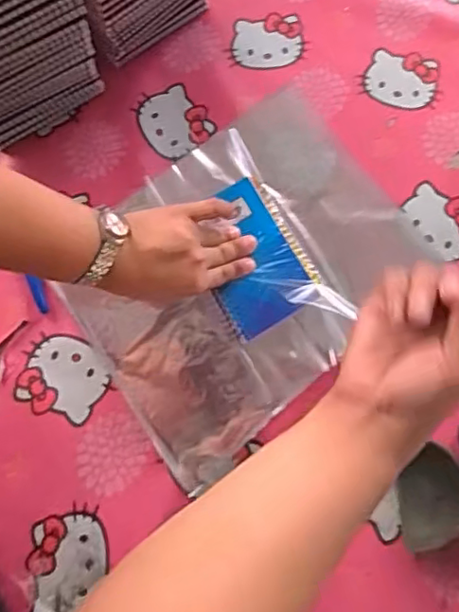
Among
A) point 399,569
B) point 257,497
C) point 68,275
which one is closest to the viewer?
point 257,497

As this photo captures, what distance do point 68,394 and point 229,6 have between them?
0.452 m

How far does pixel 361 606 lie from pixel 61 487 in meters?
0.281

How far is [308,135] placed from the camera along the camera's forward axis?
1.987 feet

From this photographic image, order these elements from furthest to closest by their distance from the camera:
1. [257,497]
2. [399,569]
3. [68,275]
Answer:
[399,569] → [68,275] → [257,497]

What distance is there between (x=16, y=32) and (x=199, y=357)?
0.350 m

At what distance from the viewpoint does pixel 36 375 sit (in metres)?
0.589

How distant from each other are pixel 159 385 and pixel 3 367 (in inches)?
5.90

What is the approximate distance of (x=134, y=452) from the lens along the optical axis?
59.1 centimetres

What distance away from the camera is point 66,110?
1.938 ft

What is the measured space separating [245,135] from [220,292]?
17.5cm

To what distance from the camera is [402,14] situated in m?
0.619

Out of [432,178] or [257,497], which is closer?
[257,497]

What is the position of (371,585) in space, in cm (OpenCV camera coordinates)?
(12.4, 22.7, 59.5)

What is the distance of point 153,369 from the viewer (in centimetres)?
60.2

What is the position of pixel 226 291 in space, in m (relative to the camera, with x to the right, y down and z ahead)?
(-0.003, -0.020, 0.547)

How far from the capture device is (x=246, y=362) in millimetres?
602

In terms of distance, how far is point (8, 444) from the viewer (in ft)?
1.919

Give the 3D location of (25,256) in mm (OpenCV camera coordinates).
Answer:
(-145, -39, 412)

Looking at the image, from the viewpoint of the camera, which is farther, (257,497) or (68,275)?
(68,275)

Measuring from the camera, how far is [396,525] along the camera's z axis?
59.7 cm

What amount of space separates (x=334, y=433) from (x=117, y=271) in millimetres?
201
